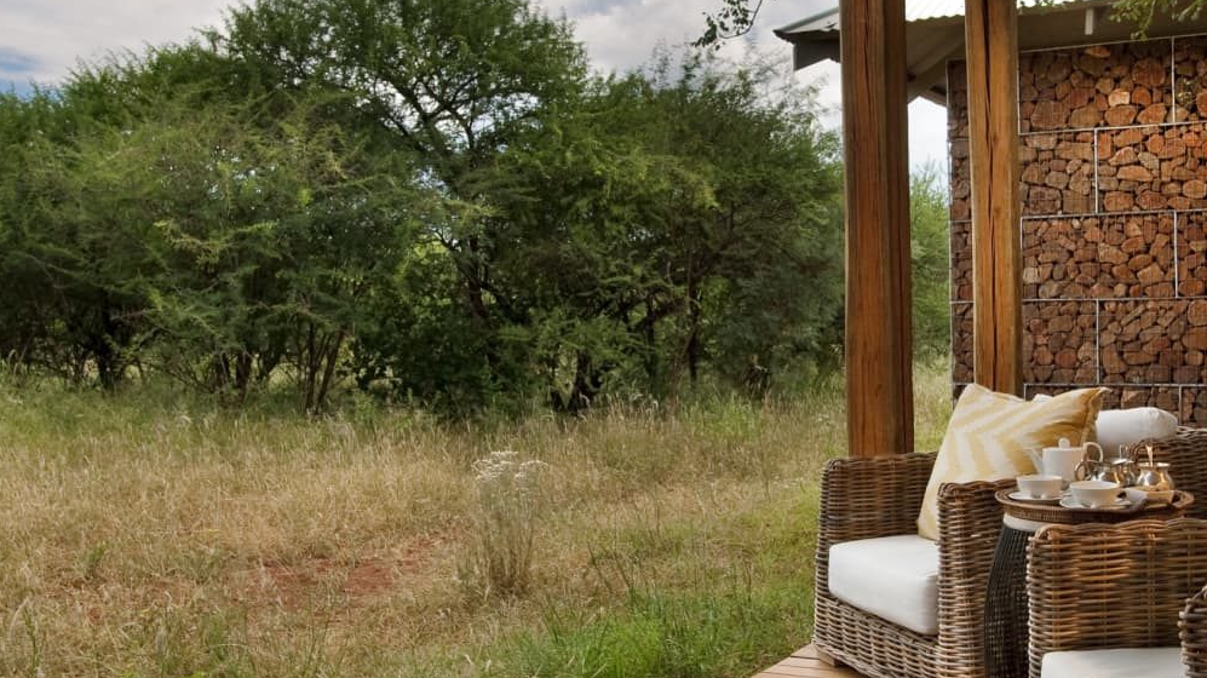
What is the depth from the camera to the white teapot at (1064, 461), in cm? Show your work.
Opposite edges: (1037, 468), (1102, 451)
Actual size across the view ≈ 15.2 cm
Size in the image = √((1102 − 1037)² + (468 − 451)²) = 67 px
Focal length ≈ 1260 px
Distance = focal length × actual size / size in the image = 1260 × 15.2 / 67 = 285.9 cm
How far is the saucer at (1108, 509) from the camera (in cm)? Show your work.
Opposite edges: (1058, 504), (1140, 504)
Actual size across the view ≈ 17.0 cm
Size in the image = 1140 − 1058 = 82 px
Distance = focal length × actual size / size in the image = 1260 × 17.0 / 82 = 261.2 cm
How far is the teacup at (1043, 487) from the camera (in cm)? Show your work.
Opposite edges: (1016, 486), (1064, 486)
Actual size across the view ≈ 10.5 cm
Size in the image = 1064 − 1016 = 48 px
Distance = focal length × actual size / size in the image = 1260 × 10.5 / 48 = 275.6 cm
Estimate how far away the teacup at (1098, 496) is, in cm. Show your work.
Opposite edges: (1068, 492), (1120, 492)
Actual size across the view ≈ 10.8 cm
Size in the image = 1120 − 1068 = 52 px
Distance = focal length × actual size / size in the image = 1260 × 10.8 / 52 = 261.7 cm
